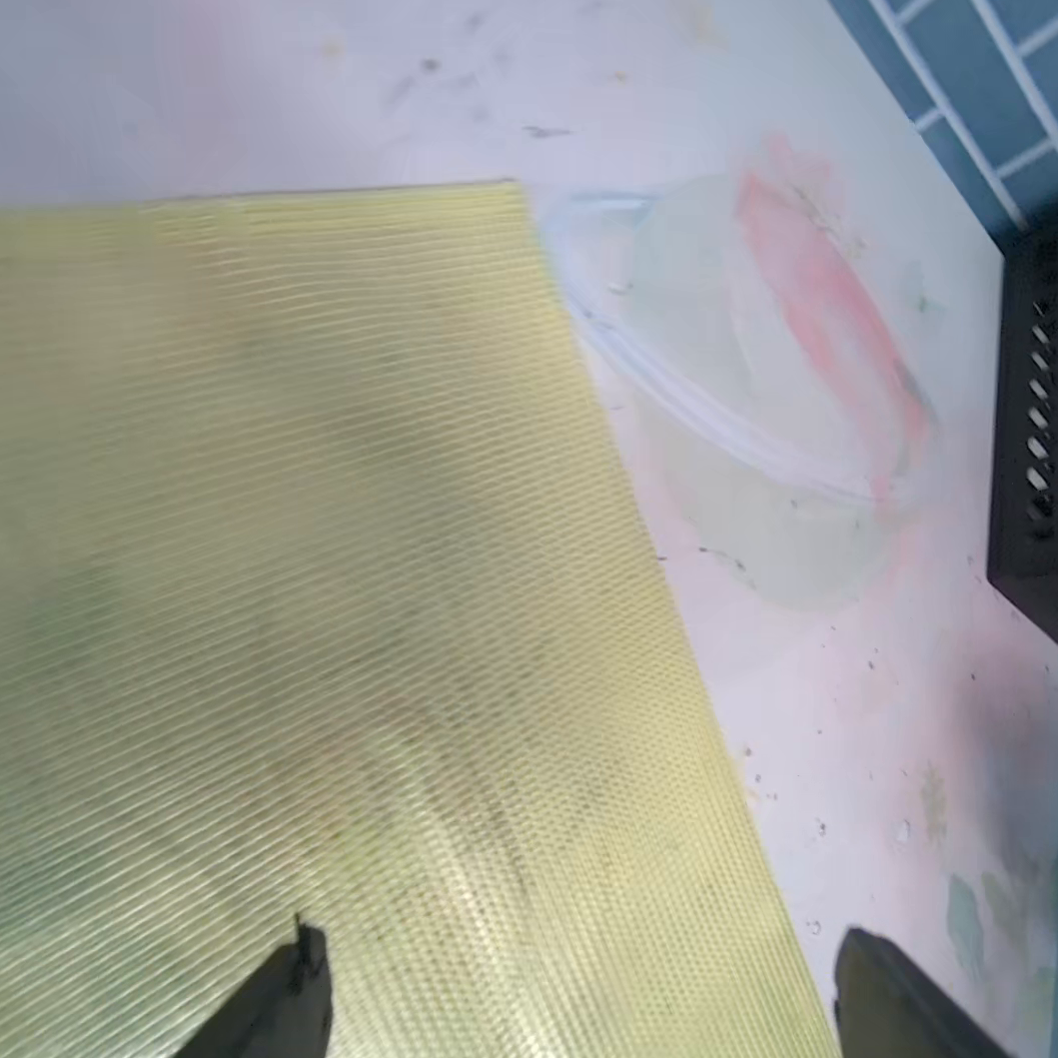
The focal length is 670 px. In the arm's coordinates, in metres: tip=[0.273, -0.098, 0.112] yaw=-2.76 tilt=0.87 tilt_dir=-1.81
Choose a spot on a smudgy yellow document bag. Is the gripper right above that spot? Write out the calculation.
Smudgy yellow document bag: pixel (110, 549)
Going straight down, the gripper lands at: (360, 844)
Error right in the picture ≈ -0.062 m
Error up in the picture ≈ 0.066 m
Picture right, in the arm's axes = (cos(yaw), sin(yaw)) = (cos(-2.76), sin(-2.76)) = (-0.928, -0.372)
Picture up, in the arm's axes = (-sin(yaw), cos(yaw)) = (0.372, -0.928)
Move = error right · picture right + error up · picture up = -0.062 · (-0.928, -0.372) + 0.066 · (0.372, -0.928) = (0.082, -0.038) m
Goal = tip + move = (0.273, -0.098) + (0.082, -0.038) = (0.355, -0.136) m
Distance to move = √(0.082² + (-0.038)²) = 0.090 m
Lined up (within 0.02 m)? 0.090 ≥ 0.02, so no
